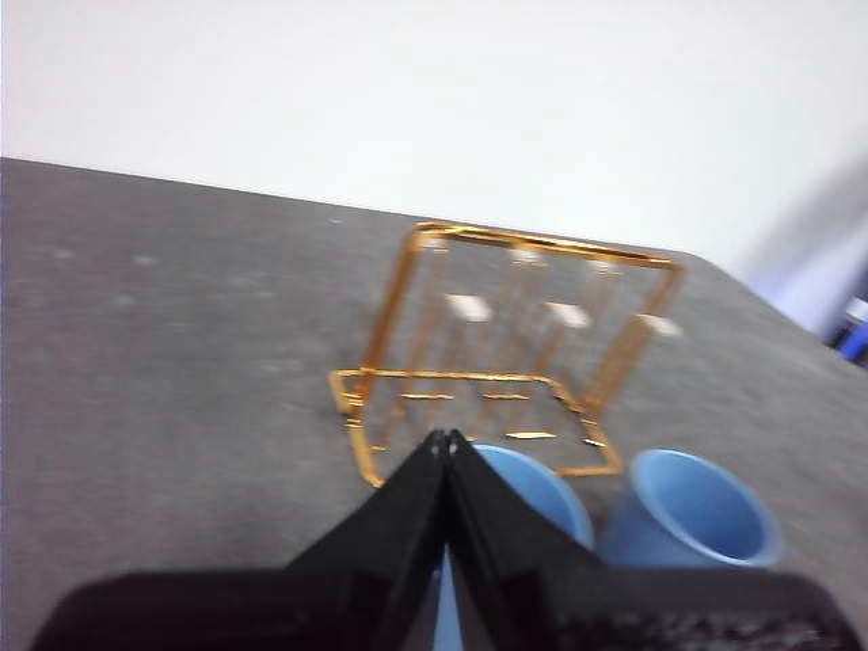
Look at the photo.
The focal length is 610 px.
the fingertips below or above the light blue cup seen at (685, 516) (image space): Above.
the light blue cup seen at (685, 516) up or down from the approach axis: Down.
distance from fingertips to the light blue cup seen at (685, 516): 317 mm.
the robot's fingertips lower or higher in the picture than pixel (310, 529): Higher.
